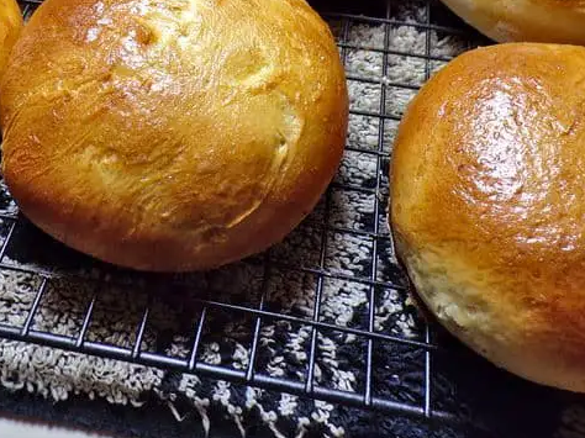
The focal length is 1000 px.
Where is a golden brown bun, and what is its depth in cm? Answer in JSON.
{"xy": [172, 111], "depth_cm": 28.8}
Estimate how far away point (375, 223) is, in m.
0.328
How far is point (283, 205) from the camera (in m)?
0.296
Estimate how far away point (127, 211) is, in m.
0.288
